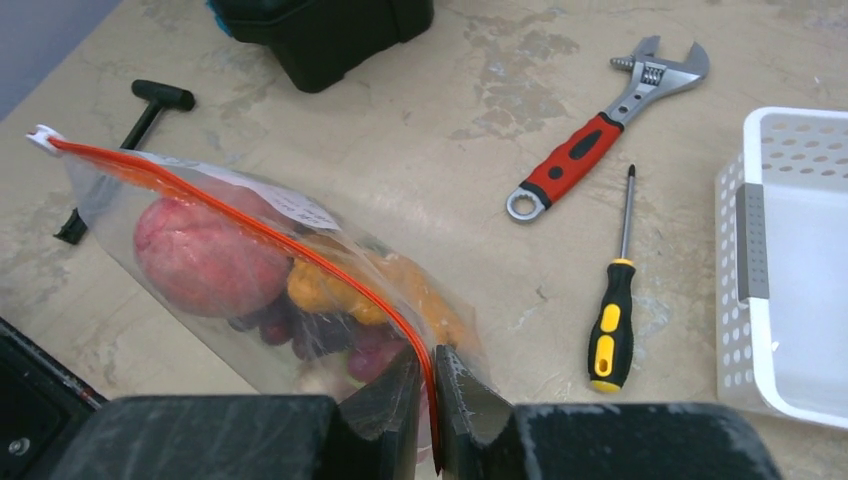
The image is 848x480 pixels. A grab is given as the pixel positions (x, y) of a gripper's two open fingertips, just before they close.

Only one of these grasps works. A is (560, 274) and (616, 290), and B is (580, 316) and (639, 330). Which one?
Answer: B

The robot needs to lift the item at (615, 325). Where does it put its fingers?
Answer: [[577, 317], [641, 328]]

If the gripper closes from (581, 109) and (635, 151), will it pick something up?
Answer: Yes

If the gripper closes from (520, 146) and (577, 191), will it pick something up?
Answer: No

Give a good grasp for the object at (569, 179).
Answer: [[586, 113], [629, 146]]

